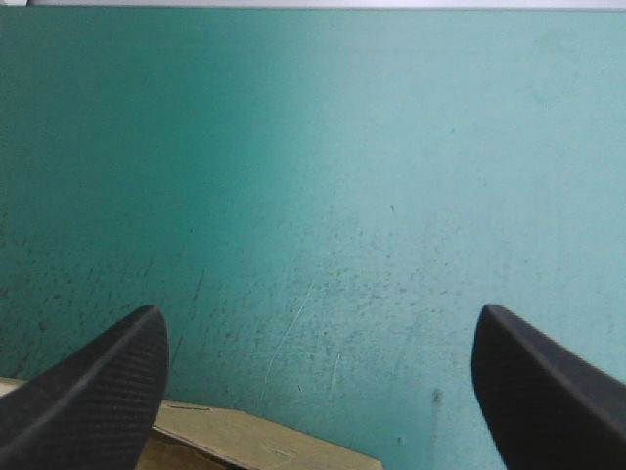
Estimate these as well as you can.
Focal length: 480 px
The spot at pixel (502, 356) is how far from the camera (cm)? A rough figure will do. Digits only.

10

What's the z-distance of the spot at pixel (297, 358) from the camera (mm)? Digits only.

360

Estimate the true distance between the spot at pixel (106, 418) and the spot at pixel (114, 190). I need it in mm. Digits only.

381

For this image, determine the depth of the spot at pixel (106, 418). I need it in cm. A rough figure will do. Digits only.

9

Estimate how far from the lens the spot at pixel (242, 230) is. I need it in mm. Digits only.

408

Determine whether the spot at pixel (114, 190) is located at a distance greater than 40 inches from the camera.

no

